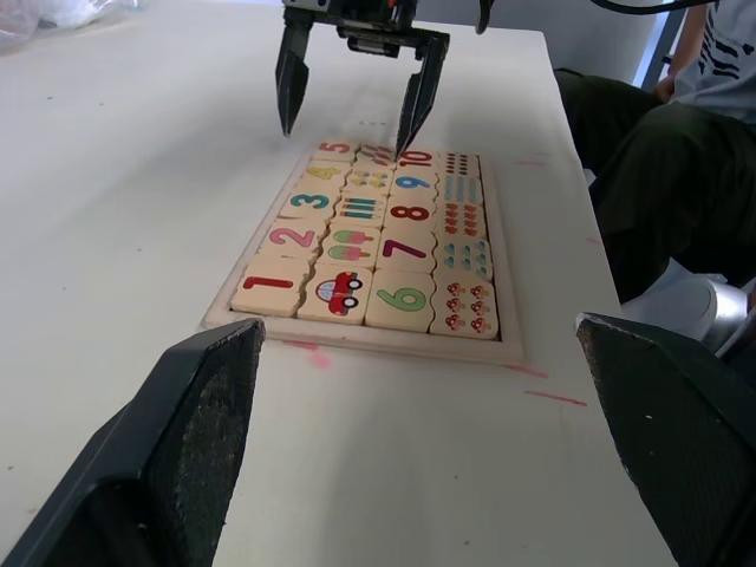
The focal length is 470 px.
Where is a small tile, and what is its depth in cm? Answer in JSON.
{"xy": [399, 294], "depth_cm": 20.8}
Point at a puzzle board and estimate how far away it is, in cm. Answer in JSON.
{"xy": [373, 253], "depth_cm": 23.2}
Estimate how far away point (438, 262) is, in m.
0.228
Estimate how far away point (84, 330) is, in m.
0.184
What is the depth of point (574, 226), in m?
0.271
